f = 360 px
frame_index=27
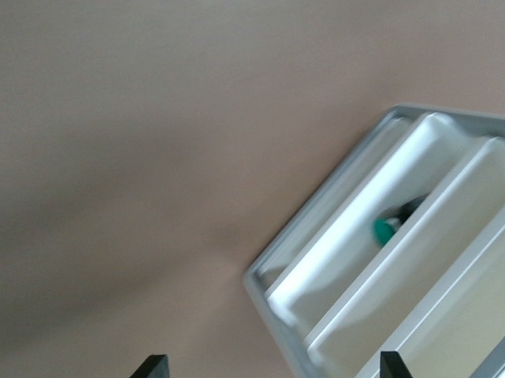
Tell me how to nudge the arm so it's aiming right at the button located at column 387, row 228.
Move 0.103 meters to the right and 0.040 meters up.

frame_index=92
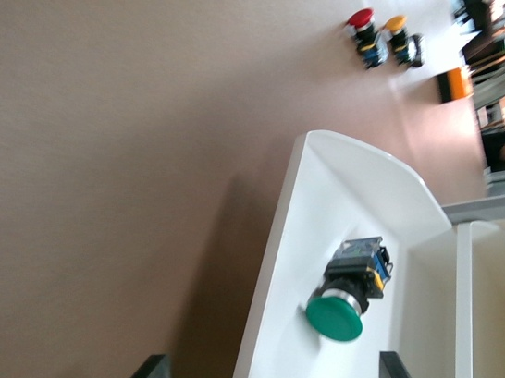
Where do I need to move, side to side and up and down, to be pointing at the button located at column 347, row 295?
The move is 0.043 meters to the right and 0.009 meters up.

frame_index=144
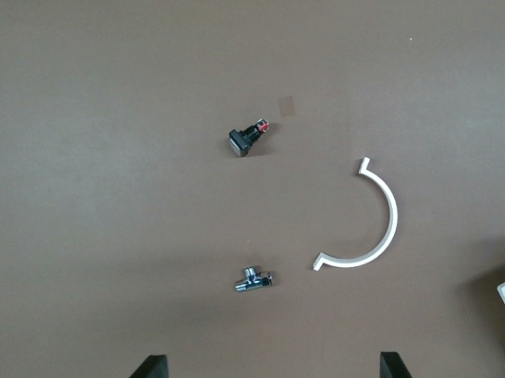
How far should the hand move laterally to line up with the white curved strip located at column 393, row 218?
About 0.159 meters to the right, I think.

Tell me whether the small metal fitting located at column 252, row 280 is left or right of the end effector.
Easy: left.

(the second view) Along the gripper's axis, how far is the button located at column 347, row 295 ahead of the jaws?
I'd say 0.076 meters.

